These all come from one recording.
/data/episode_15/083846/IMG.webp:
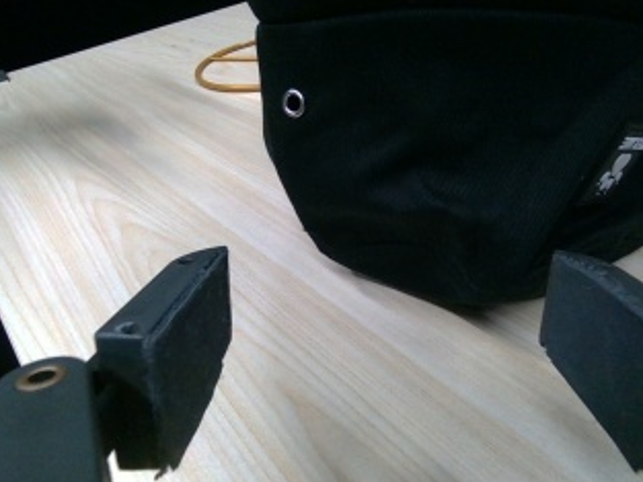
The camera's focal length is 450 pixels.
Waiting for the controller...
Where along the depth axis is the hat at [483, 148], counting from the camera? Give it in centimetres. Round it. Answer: 13 cm
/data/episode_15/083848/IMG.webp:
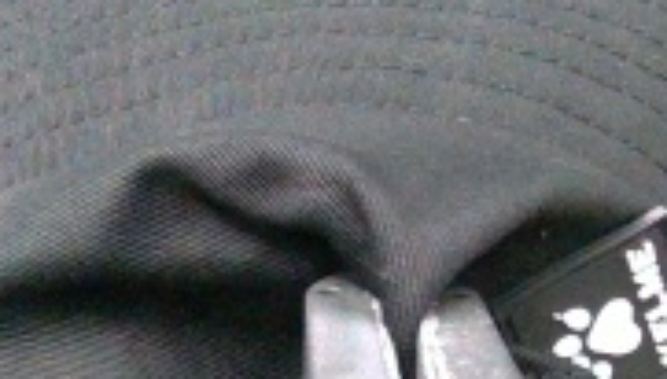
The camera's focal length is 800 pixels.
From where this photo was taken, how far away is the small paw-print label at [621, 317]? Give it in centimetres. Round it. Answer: 11 cm
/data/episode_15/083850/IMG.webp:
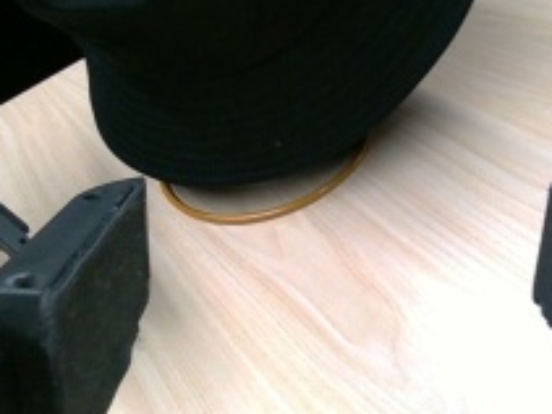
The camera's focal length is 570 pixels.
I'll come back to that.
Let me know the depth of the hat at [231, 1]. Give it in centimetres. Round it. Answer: 24 cm
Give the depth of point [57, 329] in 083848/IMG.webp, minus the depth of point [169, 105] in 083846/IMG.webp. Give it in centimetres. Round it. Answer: -30 cm
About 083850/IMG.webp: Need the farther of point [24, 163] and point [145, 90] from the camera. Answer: point [24, 163]
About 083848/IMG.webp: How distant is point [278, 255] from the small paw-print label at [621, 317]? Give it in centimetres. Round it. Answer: 5 cm
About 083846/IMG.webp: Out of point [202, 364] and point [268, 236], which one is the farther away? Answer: point [268, 236]
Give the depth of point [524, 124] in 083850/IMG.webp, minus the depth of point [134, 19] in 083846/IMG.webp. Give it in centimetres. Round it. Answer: -83 cm
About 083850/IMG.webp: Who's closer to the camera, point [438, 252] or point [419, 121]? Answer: point [438, 252]
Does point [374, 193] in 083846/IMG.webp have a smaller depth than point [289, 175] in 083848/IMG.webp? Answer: no
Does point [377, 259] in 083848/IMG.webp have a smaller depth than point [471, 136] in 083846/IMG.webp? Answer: yes
